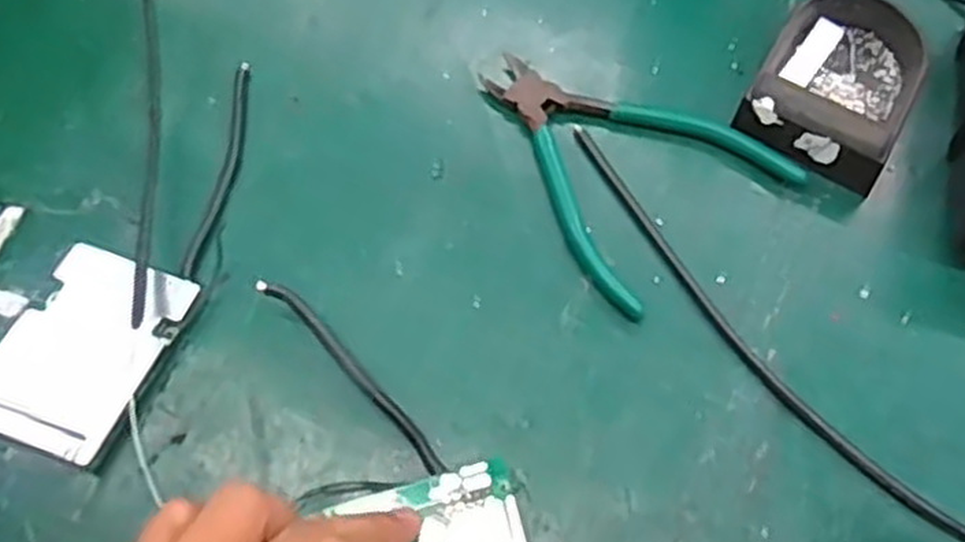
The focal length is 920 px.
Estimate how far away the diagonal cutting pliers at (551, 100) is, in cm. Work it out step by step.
Opposite edges: (480, 81), (806, 180)
Real span across the line of sight ~ 16.8 cm
Span in the image = sqrt((806 - 480)**2 + (180 - 81)**2) = 341 px
Distance = focal length * real span / span in the image = 920 * 16.8 / 341 = 45.3 cm
